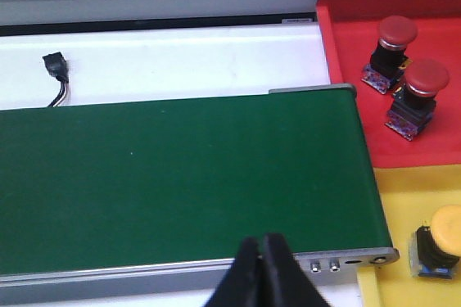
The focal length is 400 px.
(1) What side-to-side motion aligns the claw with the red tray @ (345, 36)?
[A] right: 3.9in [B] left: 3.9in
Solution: A
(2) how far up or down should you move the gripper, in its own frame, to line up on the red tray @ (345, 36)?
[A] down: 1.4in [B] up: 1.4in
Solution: B
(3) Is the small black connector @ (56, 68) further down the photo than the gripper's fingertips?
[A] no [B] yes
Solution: A
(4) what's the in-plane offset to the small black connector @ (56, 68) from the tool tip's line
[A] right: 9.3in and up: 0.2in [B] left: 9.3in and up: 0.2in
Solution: B
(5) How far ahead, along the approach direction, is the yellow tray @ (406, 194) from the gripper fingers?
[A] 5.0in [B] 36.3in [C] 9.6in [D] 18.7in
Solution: C
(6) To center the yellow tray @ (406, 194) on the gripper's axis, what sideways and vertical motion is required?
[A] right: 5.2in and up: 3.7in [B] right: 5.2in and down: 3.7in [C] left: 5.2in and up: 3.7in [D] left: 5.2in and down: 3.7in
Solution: B
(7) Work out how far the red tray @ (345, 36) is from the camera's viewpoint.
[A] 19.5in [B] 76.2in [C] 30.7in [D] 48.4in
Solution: A
